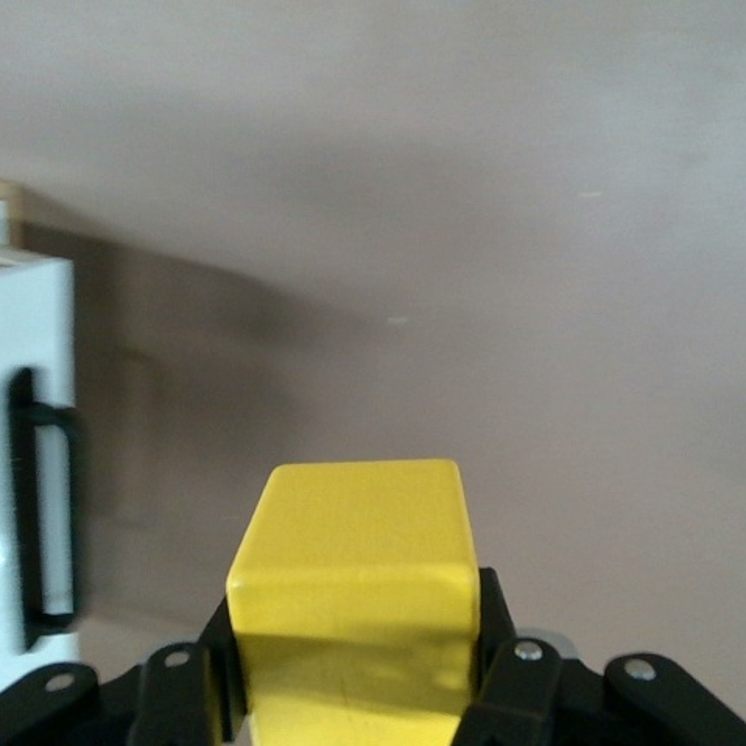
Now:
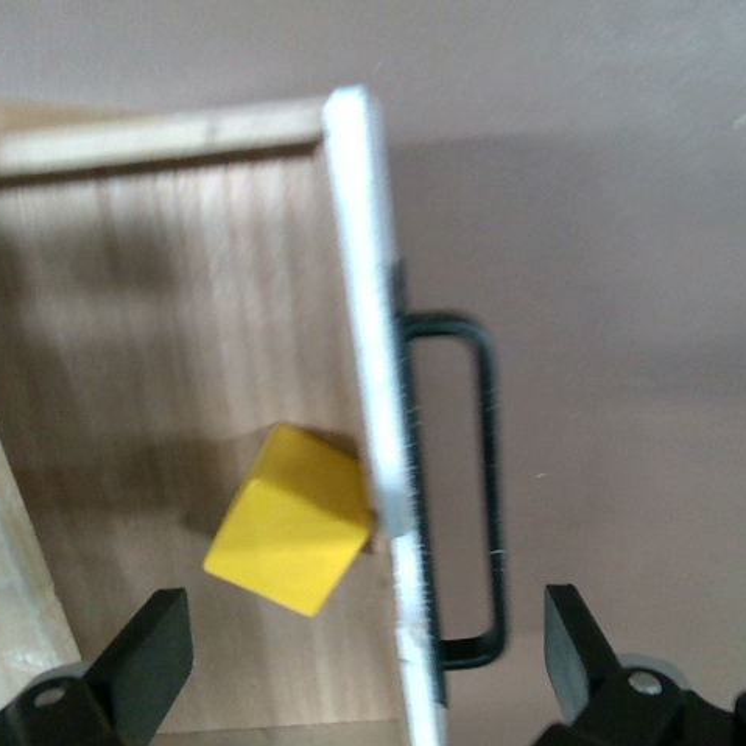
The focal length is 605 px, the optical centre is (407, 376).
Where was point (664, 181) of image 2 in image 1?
[347, 341]
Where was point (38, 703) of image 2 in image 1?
on the gripper
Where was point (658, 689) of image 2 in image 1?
on the gripper
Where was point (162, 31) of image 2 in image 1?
[24, 124]
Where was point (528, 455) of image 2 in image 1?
[230, 499]
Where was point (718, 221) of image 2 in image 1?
[382, 381]
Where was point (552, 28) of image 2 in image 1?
[284, 213]
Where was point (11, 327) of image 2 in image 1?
out of view
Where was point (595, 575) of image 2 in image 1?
hidden
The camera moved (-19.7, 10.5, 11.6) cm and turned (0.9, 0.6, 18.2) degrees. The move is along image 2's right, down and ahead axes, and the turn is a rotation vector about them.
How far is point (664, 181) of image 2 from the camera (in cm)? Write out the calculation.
Match in image 1: (347, 341)
Lens distortion: small
Corrected for the turn = (347, 341) rotated by (-0.9, -0.6, -18.2) degrees = (334, 372)
Shift in x = 334 − 664 = -330 px
Pixels from centre = 334 − 407 = -73 px
Depth = (focal length × move right − pixels from centre × move ahead) / shift = (605 × (-19.7) − (-73) × 11.6) / (-330) = (-11918.5 − (-846.8)) / (-330) = -11071.7 / (-330) = 33.6 cm
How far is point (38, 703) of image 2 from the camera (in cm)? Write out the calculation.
Match in image 1: it moves with the camera, so can't triangulate
Depth by eye ≈ 10.1 cm
